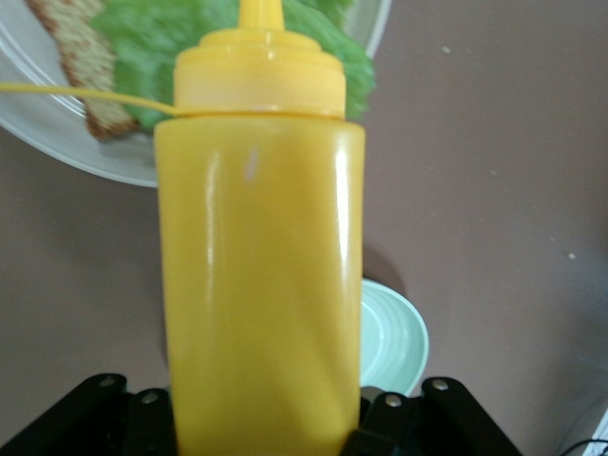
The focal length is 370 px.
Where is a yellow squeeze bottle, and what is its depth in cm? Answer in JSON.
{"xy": [260, 165], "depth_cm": 6.9}
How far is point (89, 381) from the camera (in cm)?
10.1
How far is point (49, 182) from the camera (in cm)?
20.0
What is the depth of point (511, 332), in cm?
36.6
